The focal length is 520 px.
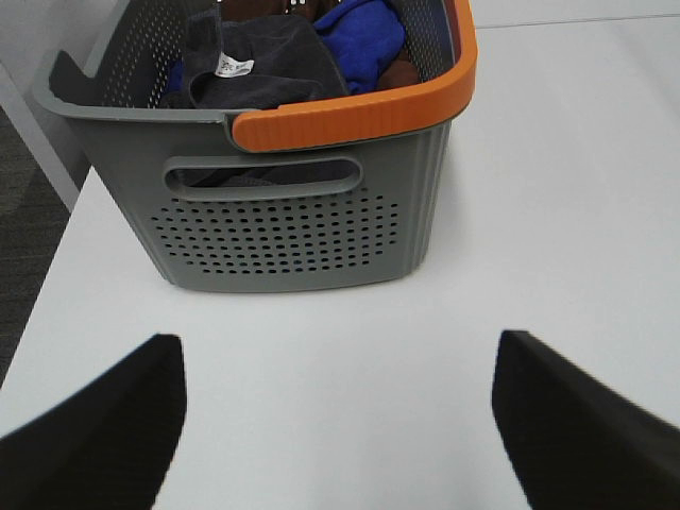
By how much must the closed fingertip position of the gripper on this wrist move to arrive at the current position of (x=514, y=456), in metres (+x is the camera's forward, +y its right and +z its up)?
(-0.010, 0.037, -0.015)

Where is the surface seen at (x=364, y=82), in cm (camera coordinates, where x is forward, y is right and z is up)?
(50.9, 2.6, 14.5)

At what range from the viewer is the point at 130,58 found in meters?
0.443

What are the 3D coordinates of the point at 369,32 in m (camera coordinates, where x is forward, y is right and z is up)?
(0.523, 0.031, 0.198)

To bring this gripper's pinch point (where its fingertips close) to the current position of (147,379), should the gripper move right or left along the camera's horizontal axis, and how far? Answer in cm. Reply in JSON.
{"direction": "left", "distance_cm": 3.5}

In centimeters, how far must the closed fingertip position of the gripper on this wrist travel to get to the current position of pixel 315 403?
26.4

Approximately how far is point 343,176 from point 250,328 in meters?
0.154

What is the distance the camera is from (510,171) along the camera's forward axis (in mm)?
512

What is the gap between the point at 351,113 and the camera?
0.918ft

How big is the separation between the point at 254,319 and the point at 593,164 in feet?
1.167

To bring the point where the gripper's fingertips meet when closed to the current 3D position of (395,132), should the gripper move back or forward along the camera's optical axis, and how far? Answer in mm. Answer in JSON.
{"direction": "forward", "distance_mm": 172}

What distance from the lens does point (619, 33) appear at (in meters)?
0.668

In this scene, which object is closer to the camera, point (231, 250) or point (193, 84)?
point (231, 250)

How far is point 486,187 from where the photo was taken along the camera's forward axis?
19.67 inches

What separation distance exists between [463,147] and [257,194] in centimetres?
28.3

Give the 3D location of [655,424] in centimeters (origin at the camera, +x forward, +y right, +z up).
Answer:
(8.1, 4.8, -2.9)

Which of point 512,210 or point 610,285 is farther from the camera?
point 512,210

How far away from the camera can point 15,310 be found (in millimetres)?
1131

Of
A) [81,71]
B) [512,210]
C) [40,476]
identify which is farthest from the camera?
[512,210]

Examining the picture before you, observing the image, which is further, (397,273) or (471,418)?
(397,273)

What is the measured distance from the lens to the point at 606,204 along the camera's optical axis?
479 mm

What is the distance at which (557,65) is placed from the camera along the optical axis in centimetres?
62.8

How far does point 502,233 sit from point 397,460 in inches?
8.54

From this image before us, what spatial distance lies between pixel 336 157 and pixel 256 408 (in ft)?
0.614

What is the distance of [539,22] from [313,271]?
1.668 ft

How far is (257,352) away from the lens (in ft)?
1.301

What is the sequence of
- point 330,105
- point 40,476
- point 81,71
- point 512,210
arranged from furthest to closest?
point 512,210 > point 81,71 > point 330,105 > point 40,476
